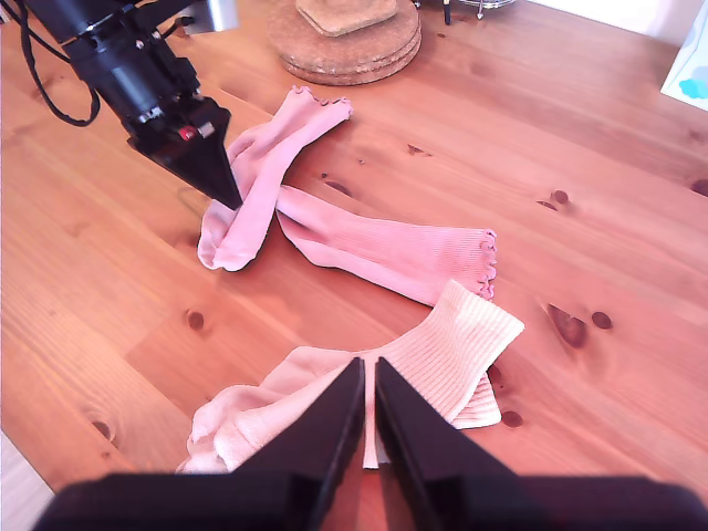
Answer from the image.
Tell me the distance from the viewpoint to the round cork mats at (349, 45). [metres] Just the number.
0.561
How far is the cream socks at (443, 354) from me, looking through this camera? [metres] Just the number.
0.349
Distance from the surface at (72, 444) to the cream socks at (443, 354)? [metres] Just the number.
0.259
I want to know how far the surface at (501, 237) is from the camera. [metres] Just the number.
0.430
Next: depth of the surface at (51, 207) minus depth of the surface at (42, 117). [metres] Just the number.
-0.085
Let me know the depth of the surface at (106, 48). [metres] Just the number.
0.320
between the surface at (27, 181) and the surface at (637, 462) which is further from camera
surface at (27, 181)
